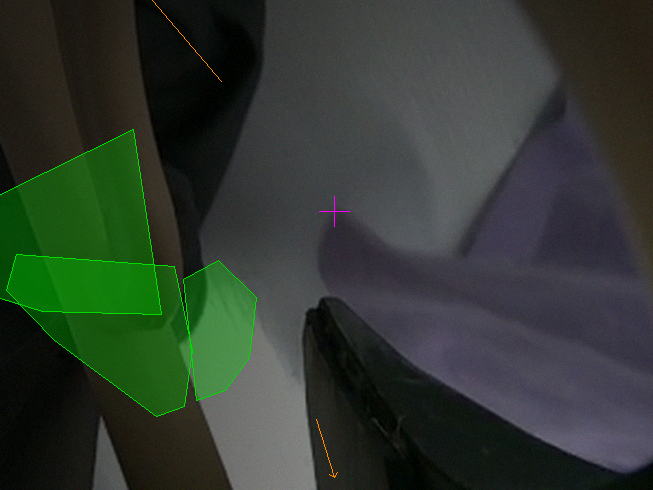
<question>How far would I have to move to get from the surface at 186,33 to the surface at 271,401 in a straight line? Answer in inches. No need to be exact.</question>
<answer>6 in</answer>
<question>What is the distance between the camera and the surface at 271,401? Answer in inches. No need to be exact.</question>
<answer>13 in</answer>
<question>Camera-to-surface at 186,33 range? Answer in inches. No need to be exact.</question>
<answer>11 in</answer>
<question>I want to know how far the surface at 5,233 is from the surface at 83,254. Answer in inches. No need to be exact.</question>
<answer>5 in</answer>
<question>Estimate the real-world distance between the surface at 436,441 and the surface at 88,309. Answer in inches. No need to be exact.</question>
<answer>2 in</answer>
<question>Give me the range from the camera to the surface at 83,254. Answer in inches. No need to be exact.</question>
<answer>4 in</answer>
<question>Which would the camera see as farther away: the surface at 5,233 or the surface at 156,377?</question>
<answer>the surface at 5,233</answer>
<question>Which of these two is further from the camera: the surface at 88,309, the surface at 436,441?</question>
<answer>the surface at 88,309</answer>
